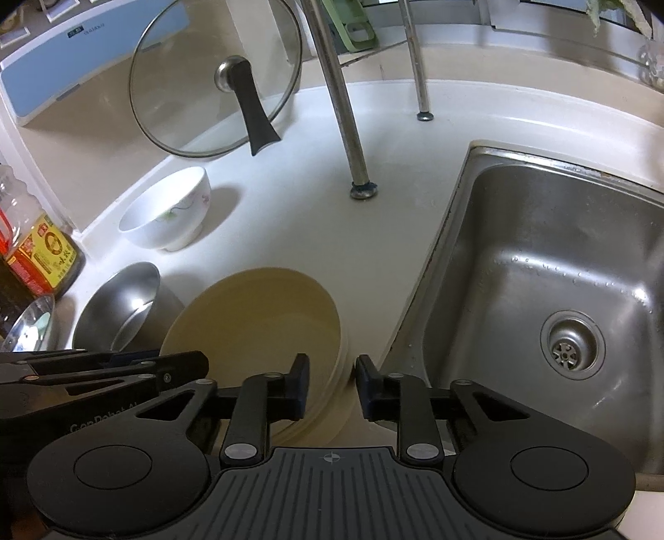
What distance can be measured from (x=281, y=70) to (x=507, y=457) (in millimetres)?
681

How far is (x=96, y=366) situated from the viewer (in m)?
0.13

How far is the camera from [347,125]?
26.1 centimetres

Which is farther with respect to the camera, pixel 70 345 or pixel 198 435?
pixel 70 345

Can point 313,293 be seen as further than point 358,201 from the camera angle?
No

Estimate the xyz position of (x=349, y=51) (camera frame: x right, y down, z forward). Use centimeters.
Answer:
(3.4, -44.1, 45.9)

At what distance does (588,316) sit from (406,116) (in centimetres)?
44.0

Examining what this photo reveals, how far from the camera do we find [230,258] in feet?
1.00

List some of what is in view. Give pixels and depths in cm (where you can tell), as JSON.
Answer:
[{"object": "glass lid", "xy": [213, 82]}, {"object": "steel sink", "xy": [552, 299], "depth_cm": 38.5}]

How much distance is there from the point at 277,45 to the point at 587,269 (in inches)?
27.36

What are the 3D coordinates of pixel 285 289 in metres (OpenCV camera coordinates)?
(-0.026, 0.001, 0.177)

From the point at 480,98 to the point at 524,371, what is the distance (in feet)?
1.36

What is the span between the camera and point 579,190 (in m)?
0.31

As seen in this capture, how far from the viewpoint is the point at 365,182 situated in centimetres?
30.7

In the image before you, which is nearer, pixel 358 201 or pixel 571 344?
pixel 358 201

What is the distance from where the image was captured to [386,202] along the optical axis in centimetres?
30.4

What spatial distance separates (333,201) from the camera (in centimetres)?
32.8

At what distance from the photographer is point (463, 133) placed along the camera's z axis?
0.38 metres
